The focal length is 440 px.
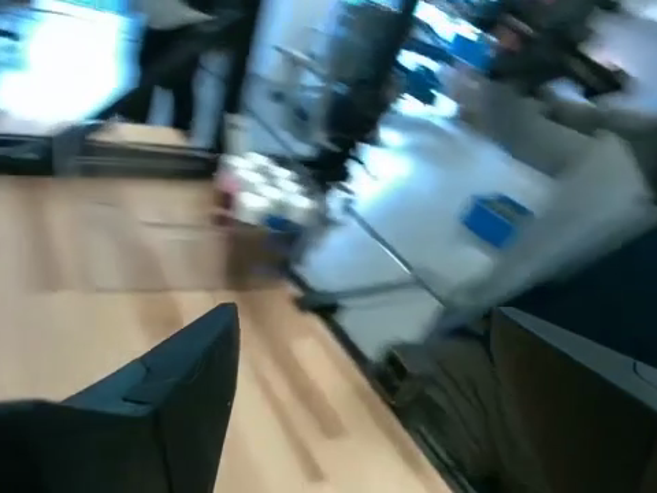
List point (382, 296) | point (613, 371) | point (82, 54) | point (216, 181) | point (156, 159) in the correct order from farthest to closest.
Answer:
point (82, 54)
point (382, 296)
point (216, 181)
point (156, 159)
point (613, 371)

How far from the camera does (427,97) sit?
5.208 m

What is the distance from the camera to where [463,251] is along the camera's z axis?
284.3cm

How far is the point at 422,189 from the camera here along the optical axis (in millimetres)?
3554

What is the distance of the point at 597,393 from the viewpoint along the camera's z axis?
0.237 ft

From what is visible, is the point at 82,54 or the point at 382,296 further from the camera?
the point at 82,54

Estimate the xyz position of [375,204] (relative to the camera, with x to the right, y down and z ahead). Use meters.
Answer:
(0.319, -0.280, 2.988)

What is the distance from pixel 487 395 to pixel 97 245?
2.136 ft

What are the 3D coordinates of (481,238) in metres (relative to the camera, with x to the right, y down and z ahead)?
(1.083, -0.053, 3.118)

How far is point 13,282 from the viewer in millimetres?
398

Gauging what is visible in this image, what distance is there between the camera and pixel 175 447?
0.069 meters

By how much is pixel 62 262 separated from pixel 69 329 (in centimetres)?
9.2

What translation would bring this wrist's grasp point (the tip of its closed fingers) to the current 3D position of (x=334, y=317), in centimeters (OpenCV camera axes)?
(-0.6, 6.1, 39.9)

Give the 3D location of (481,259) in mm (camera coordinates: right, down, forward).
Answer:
(985, 84, 2832)

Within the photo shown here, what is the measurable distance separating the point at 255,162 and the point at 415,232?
239.3 centimetres

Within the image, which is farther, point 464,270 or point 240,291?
point 464,270

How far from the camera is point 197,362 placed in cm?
7.5

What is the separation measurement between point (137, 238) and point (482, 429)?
2.034 ft

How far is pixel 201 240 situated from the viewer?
54.4 cm

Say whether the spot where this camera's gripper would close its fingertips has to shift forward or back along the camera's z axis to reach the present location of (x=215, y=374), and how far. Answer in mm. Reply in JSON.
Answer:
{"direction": "back", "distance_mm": 26}

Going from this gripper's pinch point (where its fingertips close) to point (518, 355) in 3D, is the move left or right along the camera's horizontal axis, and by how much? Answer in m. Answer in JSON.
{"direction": "right", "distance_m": 0.030}

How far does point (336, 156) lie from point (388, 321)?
1279 millimetres

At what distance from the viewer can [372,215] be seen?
9.259ft

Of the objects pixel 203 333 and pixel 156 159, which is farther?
pixel 156 159

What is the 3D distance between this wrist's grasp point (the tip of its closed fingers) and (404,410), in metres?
0.333

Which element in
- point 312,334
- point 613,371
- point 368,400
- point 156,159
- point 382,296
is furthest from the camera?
point 382,296

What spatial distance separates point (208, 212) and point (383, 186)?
2.794 metres
